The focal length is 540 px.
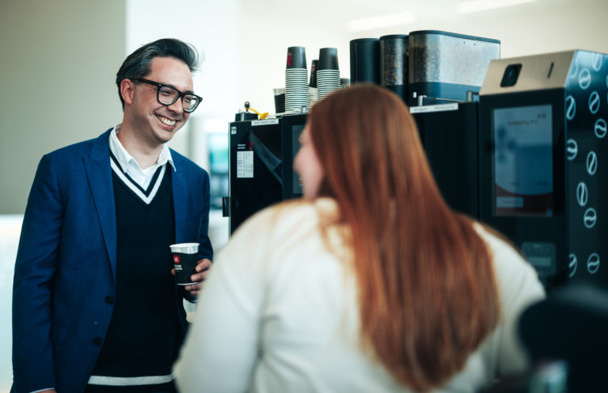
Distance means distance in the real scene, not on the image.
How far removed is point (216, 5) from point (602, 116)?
3502 mm

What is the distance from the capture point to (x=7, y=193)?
4.14 meters

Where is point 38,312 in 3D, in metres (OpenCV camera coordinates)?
(-0.82, 0.36, 1.67)

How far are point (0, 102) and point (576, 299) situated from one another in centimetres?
450

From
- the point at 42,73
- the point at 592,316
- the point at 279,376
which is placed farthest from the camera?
the point at 42,73

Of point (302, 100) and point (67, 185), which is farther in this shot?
point (302, 100)

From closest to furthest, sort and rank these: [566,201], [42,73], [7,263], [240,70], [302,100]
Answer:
[566,201] → [302,100] → [7,263] → [42,73] → [240,70]

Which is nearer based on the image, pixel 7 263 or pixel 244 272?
pixel 244 272

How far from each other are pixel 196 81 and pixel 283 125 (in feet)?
8.59

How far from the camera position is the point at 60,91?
3996mm

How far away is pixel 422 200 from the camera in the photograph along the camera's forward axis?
86 centimetres

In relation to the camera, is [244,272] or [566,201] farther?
[566,201]

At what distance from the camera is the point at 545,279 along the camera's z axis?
4.54 feet

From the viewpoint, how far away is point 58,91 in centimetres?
400

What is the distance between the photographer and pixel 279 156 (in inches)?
79.4

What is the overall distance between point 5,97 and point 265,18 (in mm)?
3735

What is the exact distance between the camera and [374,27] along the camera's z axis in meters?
7.75

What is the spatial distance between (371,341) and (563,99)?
0.88 metres

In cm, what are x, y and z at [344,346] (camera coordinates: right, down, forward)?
(6, 23, 83)

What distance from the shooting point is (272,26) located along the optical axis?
7.13 meters

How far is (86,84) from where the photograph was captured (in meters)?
3.91

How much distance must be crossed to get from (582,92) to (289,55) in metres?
1.11

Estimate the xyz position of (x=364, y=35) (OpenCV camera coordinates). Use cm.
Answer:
(89, -237, 794)
